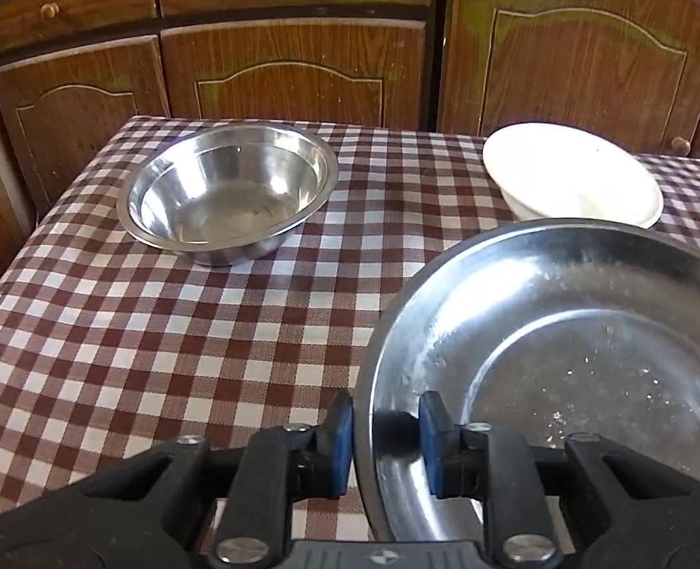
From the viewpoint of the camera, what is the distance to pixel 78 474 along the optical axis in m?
0.23

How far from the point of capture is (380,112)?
2.071 ft

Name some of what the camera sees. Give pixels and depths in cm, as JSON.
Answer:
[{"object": "checked tablecloth", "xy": [162, 339], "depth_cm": 30.2}, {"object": "steel plate", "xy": [605, 371], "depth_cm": 18.0}]

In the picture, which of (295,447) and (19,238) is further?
(19,238)

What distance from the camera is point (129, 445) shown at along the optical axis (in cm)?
24.7

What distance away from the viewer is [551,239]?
0.664 ft

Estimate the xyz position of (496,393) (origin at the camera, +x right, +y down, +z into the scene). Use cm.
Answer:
(5.6, 4.2, 17.8)

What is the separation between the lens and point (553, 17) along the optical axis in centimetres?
49.1

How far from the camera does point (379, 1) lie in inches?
20.84

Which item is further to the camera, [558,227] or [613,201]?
[613,201]

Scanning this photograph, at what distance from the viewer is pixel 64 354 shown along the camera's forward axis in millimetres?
290

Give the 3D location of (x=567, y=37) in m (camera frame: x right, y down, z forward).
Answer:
(0.264, -0.310, 0.503)

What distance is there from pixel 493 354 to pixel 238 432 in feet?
0.48

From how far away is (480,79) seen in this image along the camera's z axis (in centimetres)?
56.7

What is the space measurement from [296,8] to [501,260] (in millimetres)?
510

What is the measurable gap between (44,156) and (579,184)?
2.777ft

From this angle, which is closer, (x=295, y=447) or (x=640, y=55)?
(x=295, y=447)

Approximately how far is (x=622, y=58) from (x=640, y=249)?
0.46 meters
